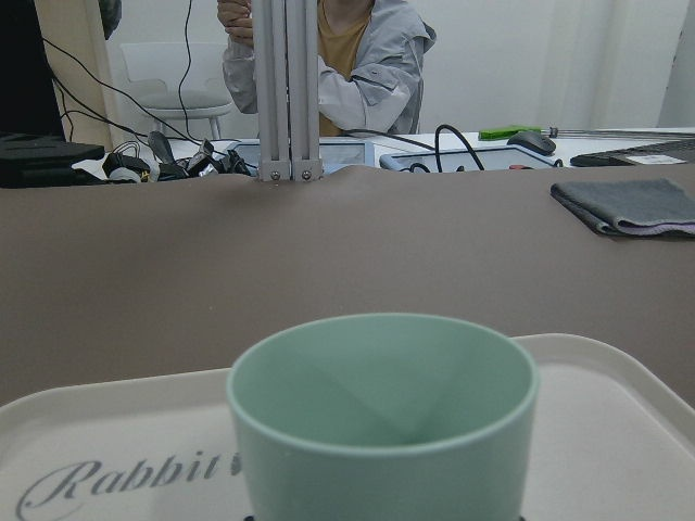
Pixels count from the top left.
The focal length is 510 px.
- camera range to point (90, 61): 1032 millimetres
- camera range to point (582, 433): 222 millimetres
- camera range to point (354, 66): 1281 millimetres
- camera range to point (673, 432): 220 millimetres
- camera range to point (24, 177): 536 millimetres
- camera range to point (607, 317): 309 millimetres
